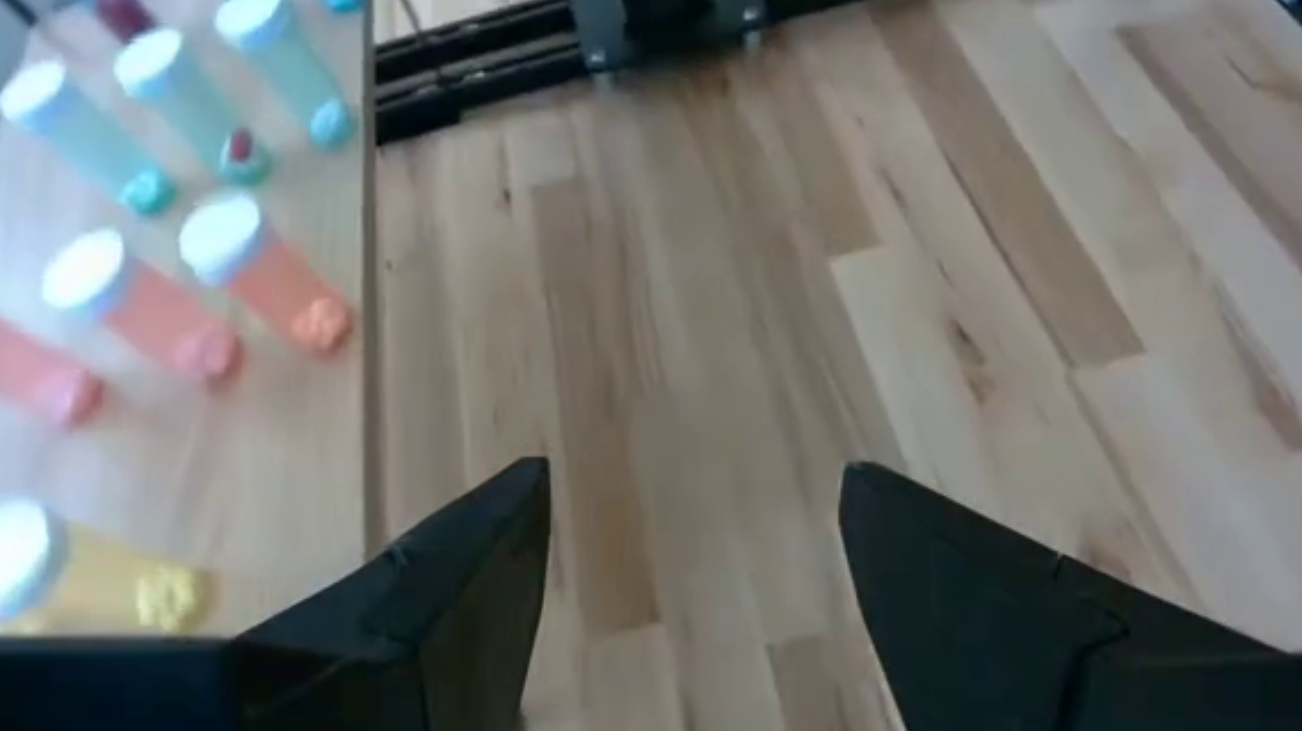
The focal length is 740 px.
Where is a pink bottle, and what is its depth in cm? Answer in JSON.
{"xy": [106, 288], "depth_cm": 22.0}
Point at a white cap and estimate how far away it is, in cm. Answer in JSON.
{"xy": [5, 558], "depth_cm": 18.1}
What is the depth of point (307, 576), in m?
0.229
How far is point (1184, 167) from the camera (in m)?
0.408
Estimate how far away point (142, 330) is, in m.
0.239
